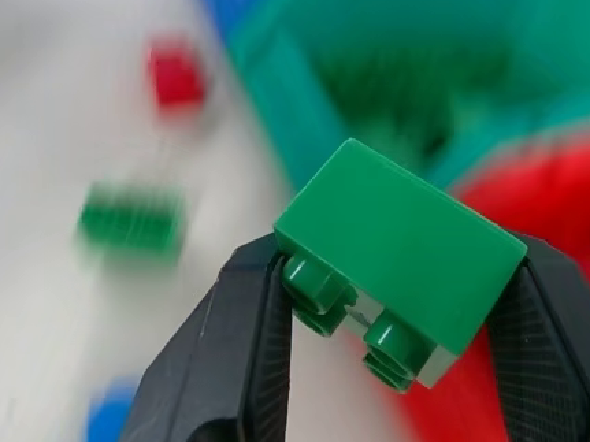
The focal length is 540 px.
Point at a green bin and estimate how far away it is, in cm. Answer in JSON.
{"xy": [478, 63], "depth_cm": 26.9}
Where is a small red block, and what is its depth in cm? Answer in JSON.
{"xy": [173, 63], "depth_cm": 23.9}
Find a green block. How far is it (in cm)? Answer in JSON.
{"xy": [389, 256], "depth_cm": 8.1}
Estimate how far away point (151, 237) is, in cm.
18.7
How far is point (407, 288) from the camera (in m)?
0.079
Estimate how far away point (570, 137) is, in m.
0.157
